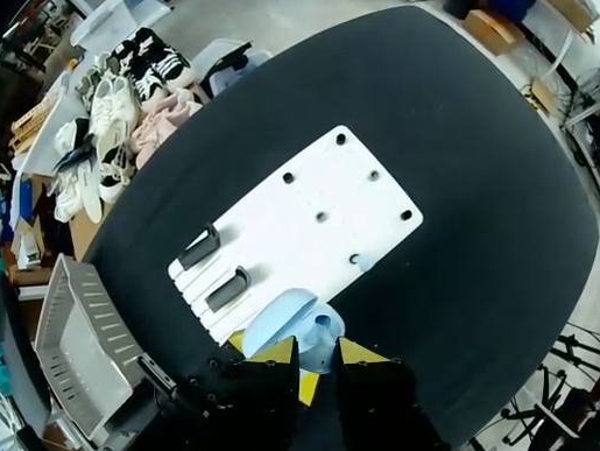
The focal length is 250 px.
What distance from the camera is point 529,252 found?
0.827 ft

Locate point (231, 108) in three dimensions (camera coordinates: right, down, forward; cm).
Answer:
(-10.3, -17.2, 32.4)

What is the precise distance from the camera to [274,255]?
282mm

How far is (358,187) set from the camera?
0.281m

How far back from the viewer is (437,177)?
0.921 feet

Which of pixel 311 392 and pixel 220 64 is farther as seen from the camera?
pixel 220 64

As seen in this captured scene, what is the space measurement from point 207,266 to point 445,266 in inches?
11.74

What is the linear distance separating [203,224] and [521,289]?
1.541 ft

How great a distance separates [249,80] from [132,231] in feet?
0.957

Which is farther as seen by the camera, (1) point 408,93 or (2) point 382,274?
(1) point 408,93

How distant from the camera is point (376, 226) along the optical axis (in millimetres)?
274

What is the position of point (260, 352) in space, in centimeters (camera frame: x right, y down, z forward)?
(-1.7, 5.1, 9.0)

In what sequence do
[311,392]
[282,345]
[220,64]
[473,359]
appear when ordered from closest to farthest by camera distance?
[282,345] < [311,392] < [473,359] < [220,64]

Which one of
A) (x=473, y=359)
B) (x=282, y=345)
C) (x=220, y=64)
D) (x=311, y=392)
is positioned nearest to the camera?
(x=282, y=345)

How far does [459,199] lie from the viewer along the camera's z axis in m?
0.274

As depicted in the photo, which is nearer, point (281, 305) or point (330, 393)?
point (281, 305)

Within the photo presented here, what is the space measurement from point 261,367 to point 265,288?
19.9cm

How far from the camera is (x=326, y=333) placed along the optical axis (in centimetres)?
10.7

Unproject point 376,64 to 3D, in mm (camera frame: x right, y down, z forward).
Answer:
(113, -255, 311)

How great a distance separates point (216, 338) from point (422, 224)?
297mm

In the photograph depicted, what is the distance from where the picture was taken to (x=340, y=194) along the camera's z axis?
0.282 meters

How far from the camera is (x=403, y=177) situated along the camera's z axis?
0.936ft

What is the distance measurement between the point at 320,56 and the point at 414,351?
44.8 cm
